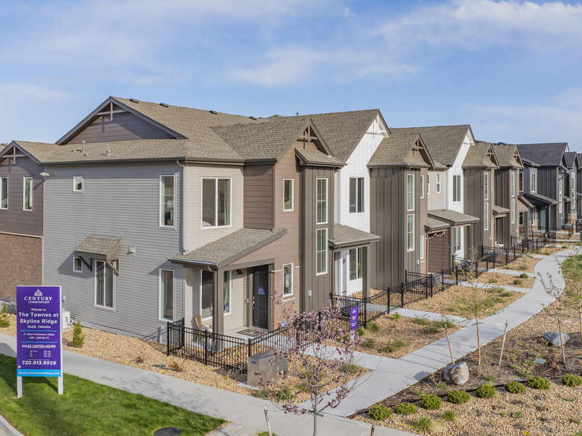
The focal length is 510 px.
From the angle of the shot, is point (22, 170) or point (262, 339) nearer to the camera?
point (262, 339)

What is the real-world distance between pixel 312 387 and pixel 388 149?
1962cm

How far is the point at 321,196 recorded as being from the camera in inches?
846

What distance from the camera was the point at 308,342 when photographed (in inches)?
384

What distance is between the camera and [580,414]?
36.8 ft

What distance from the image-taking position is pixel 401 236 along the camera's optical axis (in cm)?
2644

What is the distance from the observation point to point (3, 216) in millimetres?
25476

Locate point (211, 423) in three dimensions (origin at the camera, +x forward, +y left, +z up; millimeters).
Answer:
(11686, 1819, -4710)

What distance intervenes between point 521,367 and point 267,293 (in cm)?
925

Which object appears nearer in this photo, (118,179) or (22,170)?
(118,179)

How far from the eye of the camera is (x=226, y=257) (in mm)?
16828

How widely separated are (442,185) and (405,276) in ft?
32.6

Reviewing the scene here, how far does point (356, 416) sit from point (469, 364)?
4.91 metres

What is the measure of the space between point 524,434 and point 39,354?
12020mm

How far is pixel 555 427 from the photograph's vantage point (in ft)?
35.0

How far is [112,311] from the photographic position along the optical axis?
20253mm

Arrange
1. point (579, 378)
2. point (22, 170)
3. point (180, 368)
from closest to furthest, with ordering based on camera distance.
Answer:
1. point (579, 378)
2. point (180, 368)
3. point (22, 170)

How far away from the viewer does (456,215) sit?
33.9 m

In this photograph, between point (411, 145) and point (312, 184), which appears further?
point (411, 145)

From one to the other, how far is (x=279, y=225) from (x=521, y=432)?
11.2 meters

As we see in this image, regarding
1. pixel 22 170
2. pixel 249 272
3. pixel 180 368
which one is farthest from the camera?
pixel 22 170

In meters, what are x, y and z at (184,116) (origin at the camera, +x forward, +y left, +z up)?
(23.22, 4.76, 4.58)

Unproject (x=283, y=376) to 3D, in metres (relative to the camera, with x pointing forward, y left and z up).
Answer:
(14.20, 0.21, -4.43)
